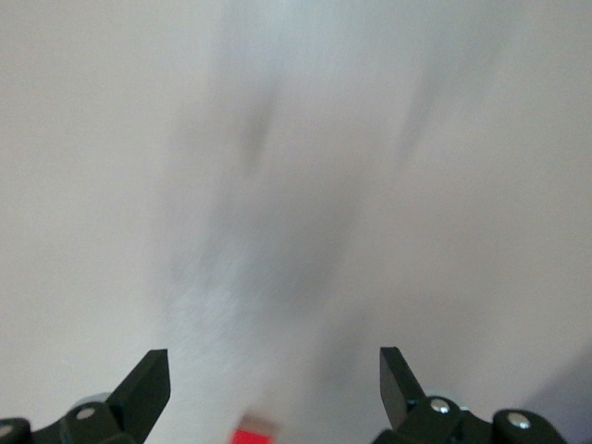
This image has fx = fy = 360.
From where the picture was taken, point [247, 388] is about 0.31 m away.
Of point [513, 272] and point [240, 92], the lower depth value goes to point [240, 92].
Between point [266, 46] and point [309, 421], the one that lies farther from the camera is point [309, 421].
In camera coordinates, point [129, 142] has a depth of 0.23 m.
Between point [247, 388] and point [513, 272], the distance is 0.24 m.
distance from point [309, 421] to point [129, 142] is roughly 0.28 m
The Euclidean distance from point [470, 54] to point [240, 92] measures 0.14 m.
